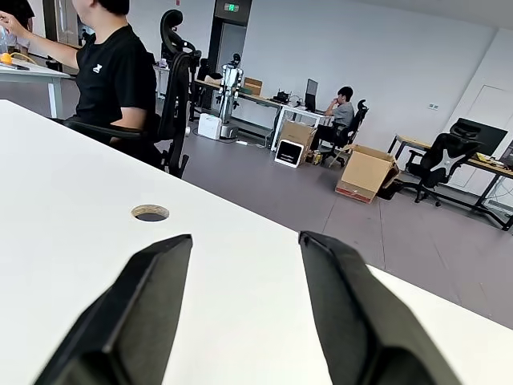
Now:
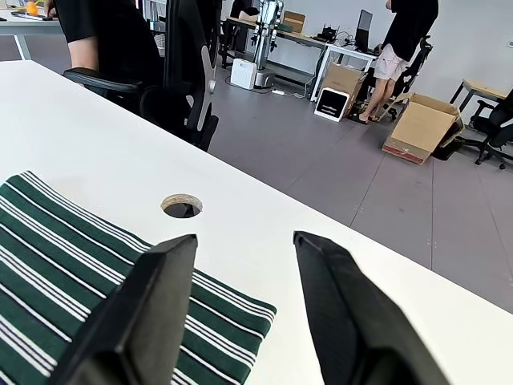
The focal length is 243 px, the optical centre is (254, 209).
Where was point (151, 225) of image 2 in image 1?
[122, 227]
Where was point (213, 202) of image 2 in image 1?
[179, 212]
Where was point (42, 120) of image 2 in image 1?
[19, 147]
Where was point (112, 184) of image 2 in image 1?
[86, 196]
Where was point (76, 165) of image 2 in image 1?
[52, 182]
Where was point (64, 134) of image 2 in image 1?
[40, 158]
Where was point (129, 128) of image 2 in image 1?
[102, 156]
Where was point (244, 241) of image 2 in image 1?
[205, 240]
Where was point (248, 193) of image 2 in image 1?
[210, 206]
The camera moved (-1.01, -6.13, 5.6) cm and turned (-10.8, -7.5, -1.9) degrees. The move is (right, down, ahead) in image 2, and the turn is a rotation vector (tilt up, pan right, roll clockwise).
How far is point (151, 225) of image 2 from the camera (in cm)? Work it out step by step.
In image 1: (122, 227)
Lens distortion: small
Corrected for the turn = (122, 227) rotated by (10.8, 7.5, 1.9) degrees = (160, 178)
Parallax in y = 178 - 225 = -47 px
Pixels from centre = 178 - 209 = -31 px
Depth = (focal length * move down - pixels from centre * move ahead) / parallax = (243 * (-6.13) - (-31) * 5.6) / (-47) = (-1489.59 - (-173.6)) / (-47) = -1315.99 / (-47) = 28.0 cm
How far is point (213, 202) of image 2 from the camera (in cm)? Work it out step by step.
In image 1: (179, 212)
Lens distortion: small
Corrected for the turn = (179, 212) rotated by (10.8, 7.5, 1.9) degrees = (213, 164)
Parallax in y = 164 - 202 = -38 px
Pixels from centre = 164 - 209 = -45 px
Depth = (focal length * move down - pixels from centre * move ahead) / parallax = (243 * (-6.13) - (-45) * 5.6) / (-38) = (-1489.59 - (-252)) / (-38) = -1237.59 / (-38) = 32.6 cm
